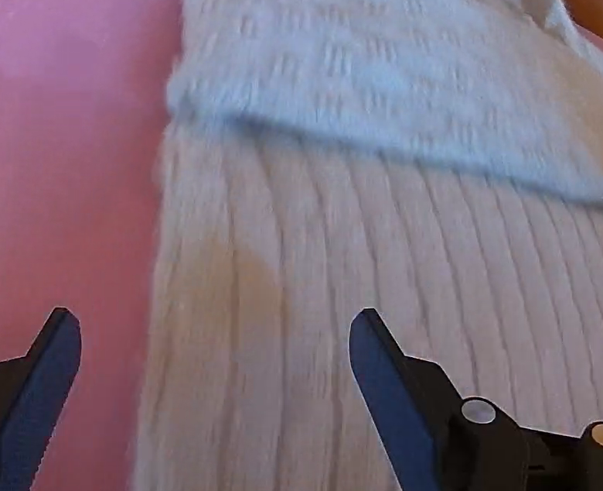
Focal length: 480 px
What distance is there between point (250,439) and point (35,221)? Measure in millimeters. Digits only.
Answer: 91
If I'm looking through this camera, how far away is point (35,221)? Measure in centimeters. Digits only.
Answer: 13.1
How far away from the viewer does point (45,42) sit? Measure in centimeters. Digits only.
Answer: 16.4
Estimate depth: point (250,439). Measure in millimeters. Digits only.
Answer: 117
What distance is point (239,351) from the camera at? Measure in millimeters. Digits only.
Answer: 129
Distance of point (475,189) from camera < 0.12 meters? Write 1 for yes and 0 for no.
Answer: 0
